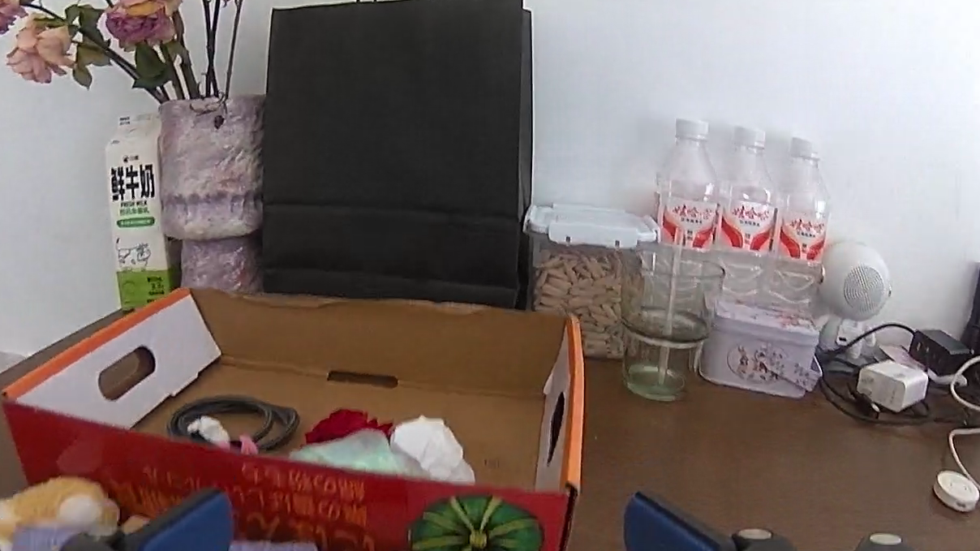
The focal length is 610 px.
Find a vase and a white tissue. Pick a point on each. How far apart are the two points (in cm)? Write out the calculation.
Vase: at (209, 141), depth ≈ 55.1 cm
White tissue: at (421, 438), depth ≈ 31.1 cm
Gap in the image plane ≈ 33.5 cm
Depth gap = 55.1 - 31.1 = 24.0 cm
Distance = √(gap in the image plane² + depth gap²) = √(33.5² + 24.0²) = 41.2 cm
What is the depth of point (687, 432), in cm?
42.0
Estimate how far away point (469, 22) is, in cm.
46.2
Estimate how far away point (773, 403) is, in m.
0.461
